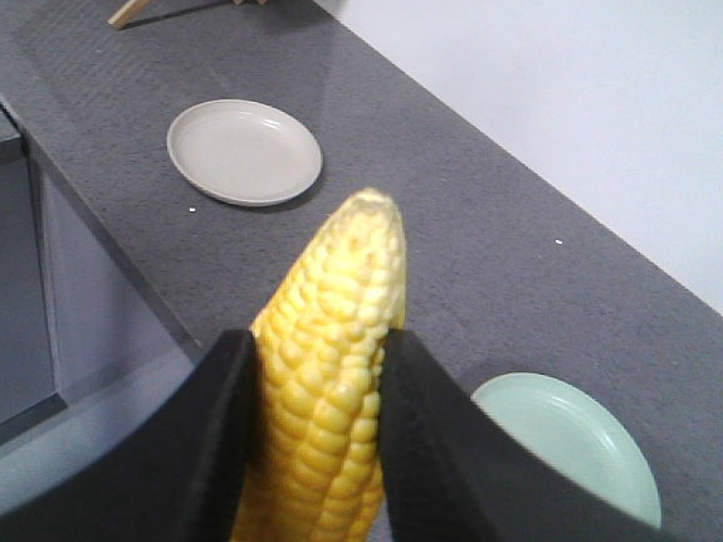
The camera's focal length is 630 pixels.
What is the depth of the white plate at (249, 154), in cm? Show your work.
Physical span ≈ 19.5 cm
Edges: (170, 128), (317, 177)
Apparent span = sqrt((317 - 170)^2 + (177 - 128)^2) = 155 px
Distance from the camera = focal length * physical span / apparent span = 630 * 19.5 / 155 = 79.3 cm
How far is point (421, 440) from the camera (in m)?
0.085
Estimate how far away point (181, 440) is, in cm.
7.9
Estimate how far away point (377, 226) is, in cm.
11.7
